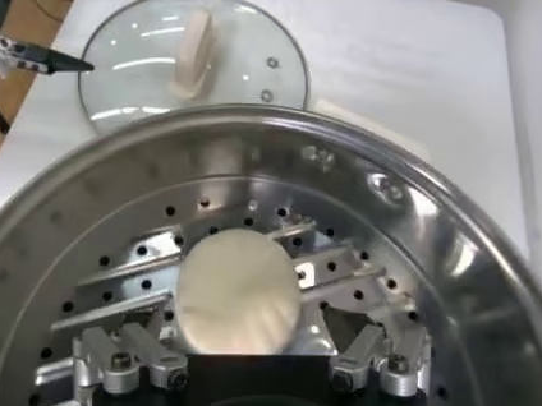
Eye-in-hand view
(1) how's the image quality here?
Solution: a bit soft and low-res, but well lit
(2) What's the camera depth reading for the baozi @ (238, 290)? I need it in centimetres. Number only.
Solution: 23.0
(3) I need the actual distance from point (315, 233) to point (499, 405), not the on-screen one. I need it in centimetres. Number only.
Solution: 13.9
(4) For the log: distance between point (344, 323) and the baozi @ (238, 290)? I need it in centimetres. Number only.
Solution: 6.0
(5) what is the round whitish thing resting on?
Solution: the metal surface with holes
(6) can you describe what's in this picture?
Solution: a gripper is held over a shiny metal steamer with a round, pale bun-like item inside, and a clear lid with a light handle lies on the white surface behind it.
